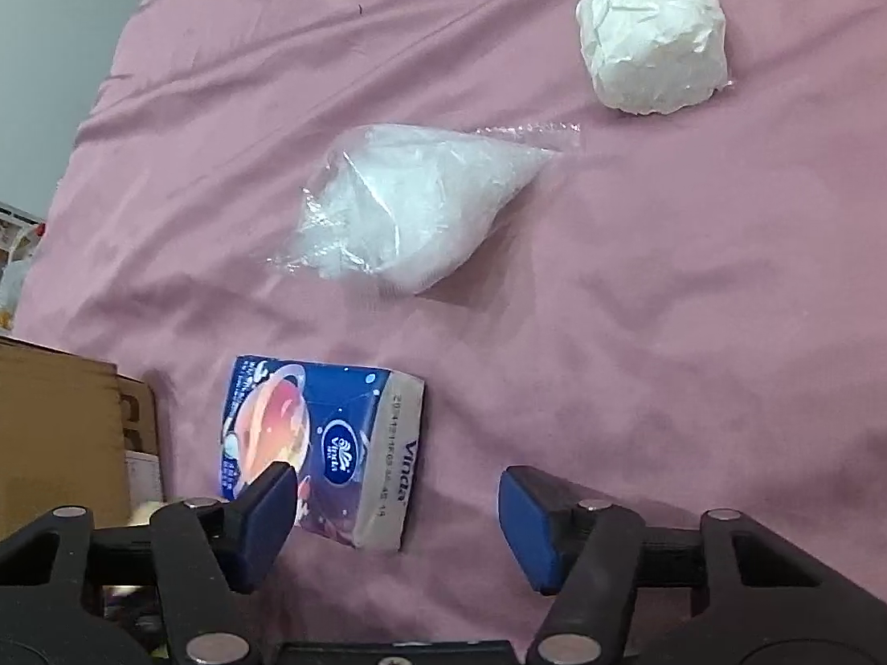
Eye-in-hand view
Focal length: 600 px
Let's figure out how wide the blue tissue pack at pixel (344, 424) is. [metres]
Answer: 0.049
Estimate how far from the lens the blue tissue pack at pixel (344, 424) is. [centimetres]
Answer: 16.5
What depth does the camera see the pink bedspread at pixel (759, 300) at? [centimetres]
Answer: 12.5
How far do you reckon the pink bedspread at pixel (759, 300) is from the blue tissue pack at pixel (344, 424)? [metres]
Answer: 0.114
